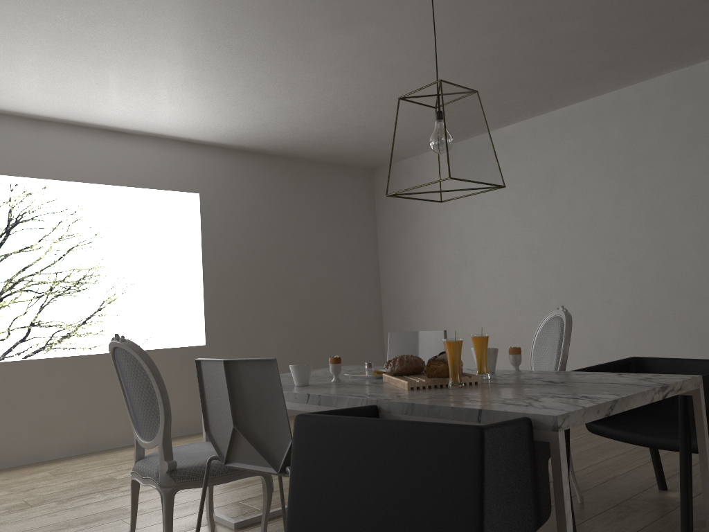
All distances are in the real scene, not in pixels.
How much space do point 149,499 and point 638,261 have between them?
351 centimetres

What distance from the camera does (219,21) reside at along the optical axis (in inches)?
123

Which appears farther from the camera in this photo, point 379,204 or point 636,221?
point 379,204

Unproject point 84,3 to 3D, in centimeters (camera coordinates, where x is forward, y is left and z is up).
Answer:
(287, 126, 123)

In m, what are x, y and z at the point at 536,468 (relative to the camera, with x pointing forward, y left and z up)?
(1.46, -0.43, -0.48)

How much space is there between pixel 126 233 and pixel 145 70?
6.00ft

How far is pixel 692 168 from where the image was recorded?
410 centimetres

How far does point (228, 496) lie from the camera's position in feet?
9.91

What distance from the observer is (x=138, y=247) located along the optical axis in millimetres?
5165

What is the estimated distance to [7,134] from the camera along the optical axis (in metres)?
4.23

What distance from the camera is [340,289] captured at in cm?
602

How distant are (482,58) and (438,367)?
93.6 inches

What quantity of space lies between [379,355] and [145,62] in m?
3.73

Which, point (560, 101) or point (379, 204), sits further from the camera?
point (379, 204)

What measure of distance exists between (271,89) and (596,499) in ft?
10.00

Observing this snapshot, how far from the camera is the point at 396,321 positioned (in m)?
6.20

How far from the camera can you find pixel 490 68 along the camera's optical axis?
394cm

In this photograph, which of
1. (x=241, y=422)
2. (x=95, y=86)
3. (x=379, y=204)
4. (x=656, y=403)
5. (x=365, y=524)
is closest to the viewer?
(x=365, y=524)

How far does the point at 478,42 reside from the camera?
355 centimetres

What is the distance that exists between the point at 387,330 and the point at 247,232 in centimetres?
183

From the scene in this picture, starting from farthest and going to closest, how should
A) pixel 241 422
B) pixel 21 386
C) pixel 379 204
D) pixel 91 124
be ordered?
pixel 379 204, pixel 91 124, pixel 21 386, pixel 241 422

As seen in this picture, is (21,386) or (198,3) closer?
(198,3)

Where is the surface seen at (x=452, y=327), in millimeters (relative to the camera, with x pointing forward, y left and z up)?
(5647, -901, -564)
